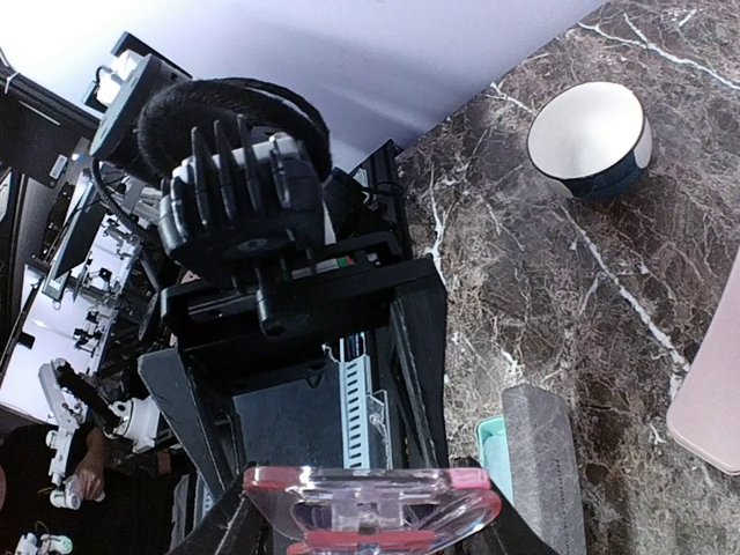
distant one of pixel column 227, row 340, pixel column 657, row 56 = pixel column 657, row 56
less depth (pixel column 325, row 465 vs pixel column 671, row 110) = pixel column 671, row 110
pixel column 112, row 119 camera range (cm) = 14.0
